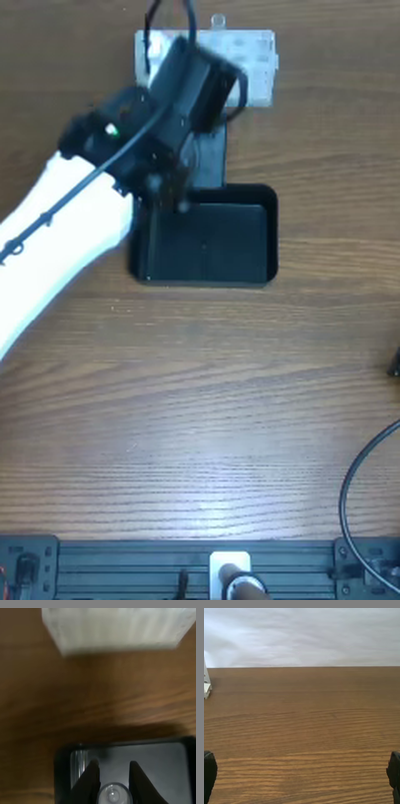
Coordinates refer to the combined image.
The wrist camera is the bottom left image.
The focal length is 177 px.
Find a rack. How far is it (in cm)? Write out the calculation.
Location: (117, 630)
Edges: (49, 632), (187, 632)
Size in pixels = 187 − 49 = 138 px
Real size ≈ 18.7 cm
Distance = focal length × real size ÷ size in pixels = 177 × 18.7 ÷ 138 = 24.0 cm
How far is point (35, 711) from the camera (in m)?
0.254
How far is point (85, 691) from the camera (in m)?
0.264
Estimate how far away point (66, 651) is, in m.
0.271
